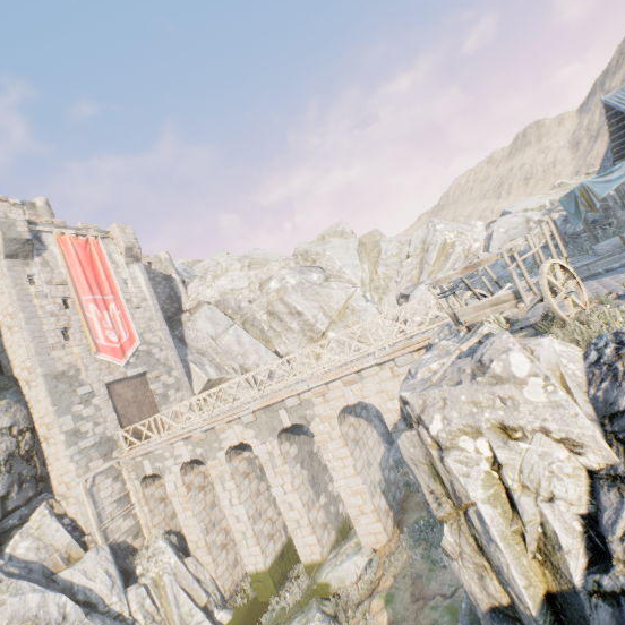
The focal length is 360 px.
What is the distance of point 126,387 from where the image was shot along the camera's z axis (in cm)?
2155

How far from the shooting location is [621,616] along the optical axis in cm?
293

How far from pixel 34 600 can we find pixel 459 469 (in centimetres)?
1689

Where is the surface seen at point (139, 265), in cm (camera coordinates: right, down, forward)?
(-1277, -350, 2599)

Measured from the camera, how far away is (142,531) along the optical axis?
19016 mm

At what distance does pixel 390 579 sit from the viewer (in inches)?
494

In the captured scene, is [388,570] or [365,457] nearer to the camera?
[388,570]

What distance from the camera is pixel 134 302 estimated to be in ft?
79.6

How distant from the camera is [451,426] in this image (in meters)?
4.69

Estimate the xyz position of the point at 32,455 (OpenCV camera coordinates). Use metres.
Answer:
(-13.61, 6.90, 17.35)

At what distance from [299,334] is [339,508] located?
16.5 meters

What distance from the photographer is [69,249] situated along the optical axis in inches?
837

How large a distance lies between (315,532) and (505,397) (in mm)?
14270

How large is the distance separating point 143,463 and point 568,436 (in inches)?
796

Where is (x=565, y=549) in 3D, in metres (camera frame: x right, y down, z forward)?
(2.24, 2.10, 3.45)

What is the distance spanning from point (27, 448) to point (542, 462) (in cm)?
2155

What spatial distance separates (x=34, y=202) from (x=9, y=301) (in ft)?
42.2

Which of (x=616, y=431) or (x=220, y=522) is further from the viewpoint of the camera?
(x=220, y=522)

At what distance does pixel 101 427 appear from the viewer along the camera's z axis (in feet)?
62.9

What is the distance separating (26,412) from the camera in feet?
58.8

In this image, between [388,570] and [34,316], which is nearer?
[388,570]

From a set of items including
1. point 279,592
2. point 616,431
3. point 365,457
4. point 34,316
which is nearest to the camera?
point 616,431

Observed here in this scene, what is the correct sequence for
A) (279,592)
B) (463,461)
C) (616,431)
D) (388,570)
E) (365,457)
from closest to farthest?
(616,431), (463,461), (388,570), (365,457), (279,592)
